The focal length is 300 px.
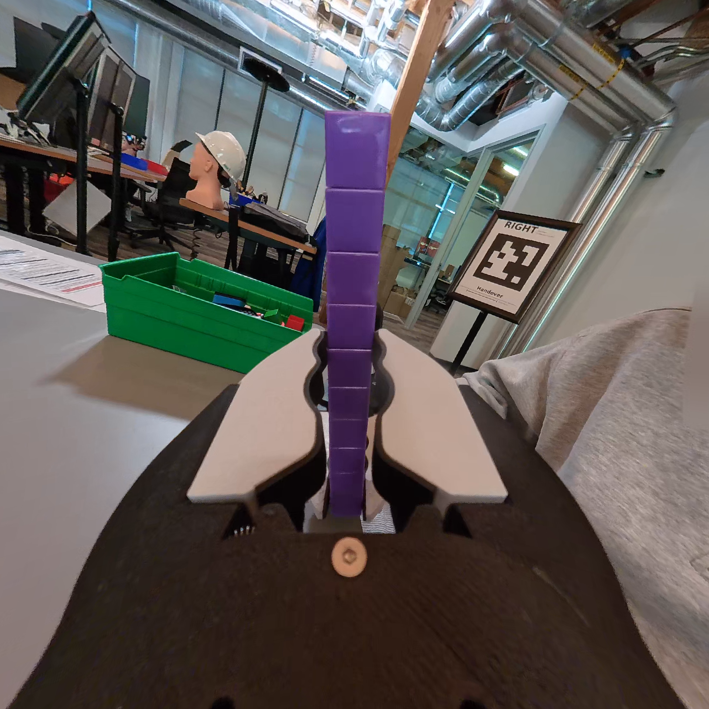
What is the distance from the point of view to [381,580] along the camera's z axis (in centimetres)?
4.7

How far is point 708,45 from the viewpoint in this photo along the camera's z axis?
2.017 m

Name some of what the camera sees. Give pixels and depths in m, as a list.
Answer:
- green bin (184, 322): 0.427 m
- framed marker sign (514, 265): 0.872 m
- paper sheet (45, 277): 0.518 m

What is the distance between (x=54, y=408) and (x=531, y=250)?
3.430ft

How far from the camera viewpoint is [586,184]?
273.7cm

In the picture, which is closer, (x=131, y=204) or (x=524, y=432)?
(x=524, y=432)

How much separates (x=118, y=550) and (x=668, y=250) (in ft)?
10.319

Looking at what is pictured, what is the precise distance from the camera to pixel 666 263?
209.7cm

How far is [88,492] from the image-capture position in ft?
0.788

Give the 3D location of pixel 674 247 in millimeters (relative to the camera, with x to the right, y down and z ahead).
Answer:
(2237, -747, 2079)

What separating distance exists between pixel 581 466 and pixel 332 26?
528.7 cm

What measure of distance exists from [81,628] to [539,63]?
326.2 cm

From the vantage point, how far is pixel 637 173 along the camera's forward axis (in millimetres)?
2296

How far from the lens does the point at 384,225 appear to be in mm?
4887

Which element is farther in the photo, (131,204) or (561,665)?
(131,204)

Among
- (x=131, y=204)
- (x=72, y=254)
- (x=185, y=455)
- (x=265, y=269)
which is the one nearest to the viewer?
(x=185, y=455)

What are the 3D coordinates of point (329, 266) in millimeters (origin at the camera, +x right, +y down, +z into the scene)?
(-9, -32, 109)

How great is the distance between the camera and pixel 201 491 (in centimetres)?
6.4
